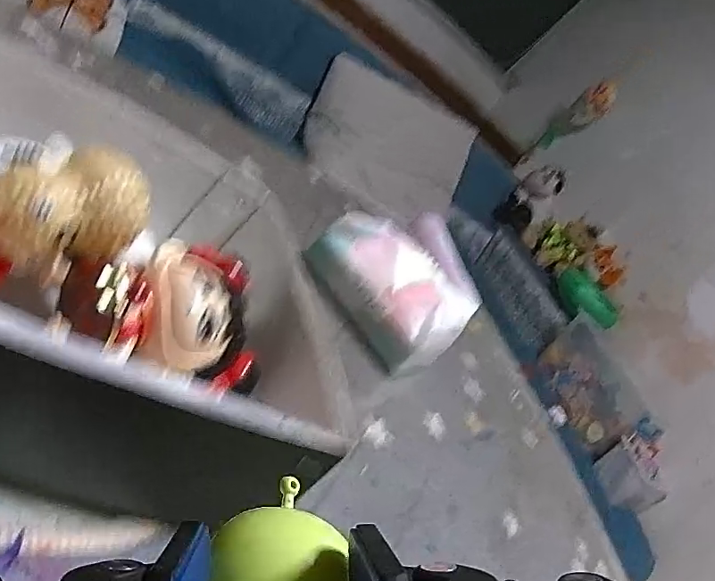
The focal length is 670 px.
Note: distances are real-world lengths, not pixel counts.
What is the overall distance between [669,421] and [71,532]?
2185mm

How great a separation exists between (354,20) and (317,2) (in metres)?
0.17

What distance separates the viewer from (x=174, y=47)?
174.8 centimetres

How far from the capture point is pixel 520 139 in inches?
116.02

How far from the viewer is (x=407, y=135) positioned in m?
2.14

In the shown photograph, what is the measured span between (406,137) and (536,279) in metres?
0.70

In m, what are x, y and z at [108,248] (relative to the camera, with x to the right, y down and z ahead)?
(-0.098, -0.018, 0.252)

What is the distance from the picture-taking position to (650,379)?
213.4cm

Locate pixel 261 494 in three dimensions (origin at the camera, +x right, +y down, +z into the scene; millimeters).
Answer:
(-36, 78, 242)

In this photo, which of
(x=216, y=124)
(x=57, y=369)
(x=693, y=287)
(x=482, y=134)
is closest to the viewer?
(x=57, y=369)

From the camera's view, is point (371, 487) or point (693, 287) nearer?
point (371, 487)

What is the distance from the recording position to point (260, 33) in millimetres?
1900

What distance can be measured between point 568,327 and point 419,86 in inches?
44.35

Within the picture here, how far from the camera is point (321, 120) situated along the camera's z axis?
6.705 feet

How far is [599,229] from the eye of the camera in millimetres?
2497

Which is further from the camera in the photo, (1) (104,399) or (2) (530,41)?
(2) (530,41)

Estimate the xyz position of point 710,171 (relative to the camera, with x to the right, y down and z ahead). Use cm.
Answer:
(134.1, -48.3, 224.2)

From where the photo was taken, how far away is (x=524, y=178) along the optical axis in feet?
8.98

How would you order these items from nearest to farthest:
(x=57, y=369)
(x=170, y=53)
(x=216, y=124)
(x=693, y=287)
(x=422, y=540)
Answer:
1. (x=57, y=369)
2. (x=422, y=540)
3. (x=216, y=124)
4. (x=170, y=53)
5. (x=693, y=287)

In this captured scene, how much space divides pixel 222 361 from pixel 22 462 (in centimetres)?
10.4

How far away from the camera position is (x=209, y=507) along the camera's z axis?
0.783ft

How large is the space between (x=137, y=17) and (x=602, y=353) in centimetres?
169.8

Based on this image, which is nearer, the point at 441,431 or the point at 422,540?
the point at 422,540
